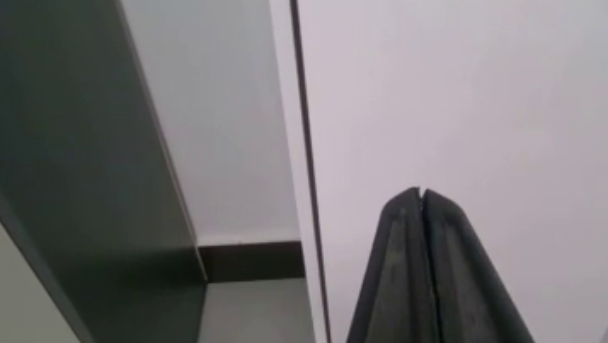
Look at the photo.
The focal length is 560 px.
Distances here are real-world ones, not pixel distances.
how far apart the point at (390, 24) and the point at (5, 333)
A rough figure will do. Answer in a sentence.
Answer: As the crow flies, the point at (390, 24) to the point at (5, 333) is 0.36 m.
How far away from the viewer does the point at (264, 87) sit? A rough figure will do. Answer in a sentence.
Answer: Relative to the camera, the point at (264, 87) sits at a depth of 0.62 m.
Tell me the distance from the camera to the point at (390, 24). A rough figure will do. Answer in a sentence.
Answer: From the lens, the point at (390, 24) is about 0.27 m away.
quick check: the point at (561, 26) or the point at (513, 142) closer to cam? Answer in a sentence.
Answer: Between the point at (561, 26) and the point at (513, 142), the one that comes first in depth is the point at (561, 26).
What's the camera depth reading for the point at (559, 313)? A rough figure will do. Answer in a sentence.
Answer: In this image, the depth of the point at (559, 313) is roughly 0.43 m.
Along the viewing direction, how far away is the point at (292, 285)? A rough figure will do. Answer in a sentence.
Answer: The estimated depth of the point at (292, 285) from the camera is 0.80 m.
